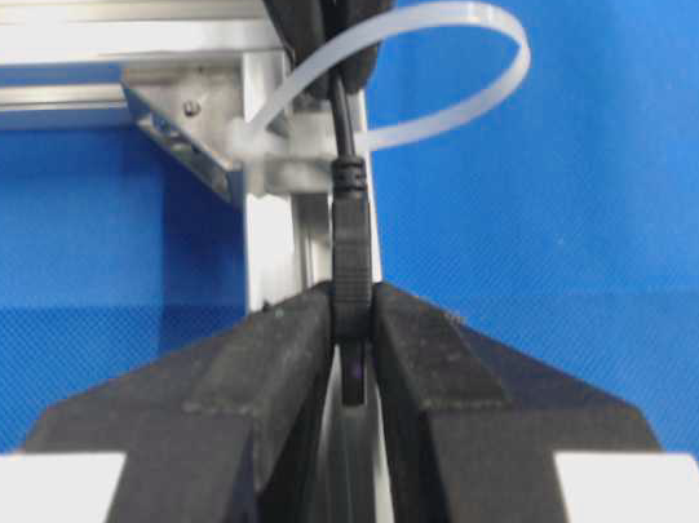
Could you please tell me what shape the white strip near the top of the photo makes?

It curves round into an open loop.

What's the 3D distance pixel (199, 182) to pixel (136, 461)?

15.3 centimeters

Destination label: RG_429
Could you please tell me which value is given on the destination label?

The destination label given is RG_429.

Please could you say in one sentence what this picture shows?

It shows a close-up of a dark two-fingered gripper at a slim black piece, in front of a metal frame and a blue background.

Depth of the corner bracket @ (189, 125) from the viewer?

19.6 centimeters

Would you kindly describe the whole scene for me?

Two dark gripper fingers reach up from the bottom of the view and meet around a thin black piece that hangs from a dark cable-like part. Behind them is a silver metal frame with a bracket at its corner, and a white strip loops near the top. The background is a textured blue surface.

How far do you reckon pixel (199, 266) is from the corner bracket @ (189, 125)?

3.5 centimeters

